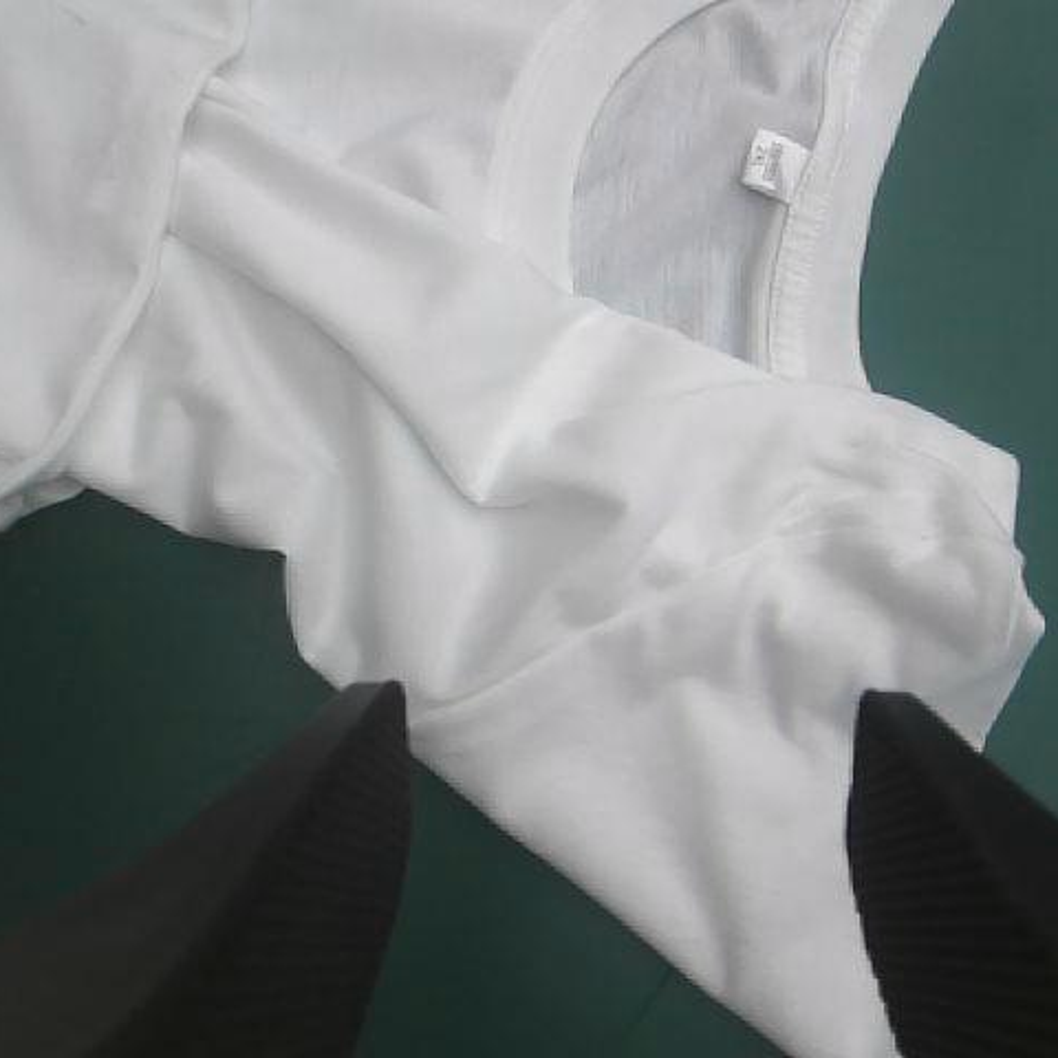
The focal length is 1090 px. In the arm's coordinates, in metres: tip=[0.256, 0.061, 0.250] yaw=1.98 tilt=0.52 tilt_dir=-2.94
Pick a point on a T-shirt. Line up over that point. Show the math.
T-shirt: at (408, 296)
Spot straight below the gripper: (544, 686)
Gap right in the picture ≈ -0.040 m
Gap up in the picture ≈ 0.102 m
Picture right, in the arm's axes = (cos(yaw), sin(yaw)) = (cos(1.98), sin(1.98)) = (-0.398, 0.917)
Picture up, in the arm's axes = (-sin(yaw), cos(yaw)) = (-0.917, -0.398)
Move = gap right · picture right + gap up · picture up = -0.040 · (-0.398, 0.917) + 0.102 · (-0.917, -0.398) = (-0.078, -0.077) m
Goal = tip + move = (0.256, 0.061) + (-0.078, -0.077) = (0.178, -0.016) m
Distance to move = √((-0.078)² + (-0.077)²) = 0.110 m
Lined up to begin with (within 0.02 m)? 0.110 ≥ 0.02, so no
